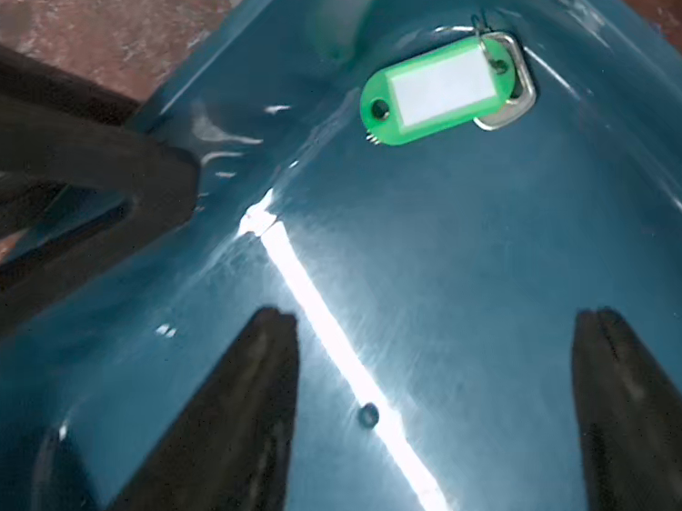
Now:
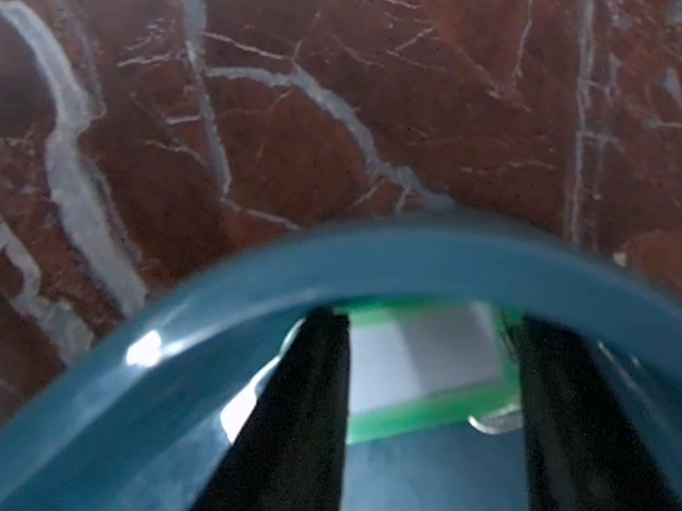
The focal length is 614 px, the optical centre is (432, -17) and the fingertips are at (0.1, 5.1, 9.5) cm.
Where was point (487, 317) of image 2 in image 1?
[481, 58]
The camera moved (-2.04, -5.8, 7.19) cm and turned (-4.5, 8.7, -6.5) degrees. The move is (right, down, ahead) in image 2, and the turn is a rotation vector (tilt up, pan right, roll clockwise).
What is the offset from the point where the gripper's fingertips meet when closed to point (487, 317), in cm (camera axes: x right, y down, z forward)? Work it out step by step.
In image 1: (481, 58)
Lens distortion: small
With the camera's turn undone = (481, 58) rotated by (4.5, -8.7, 6.5) degrees = (382, 9)
Disparity in y = 9 - 317 = -308 px
Pixels from centre = 9 - (-17) = 26 px
Depth = (focal length · move down - pixels from centre · move ahead) / disparity = (614 · (-5.8) - 26 · 7.19) / (-308) = (-3561.2 - 186.94) / (-308) = -3748.14 / (-308) = 12.2 cm
Right of the camera ≈ 1.1 cm
Down from the camera ≈ 6.2 cm
From the fingertips = (right, down, depth) - fingertips = (1.1, 6.2, 12.2) - (0.1, 5.1, 9.5) = (1.0, 1.1, 2.7) cm
Between the fingers? no
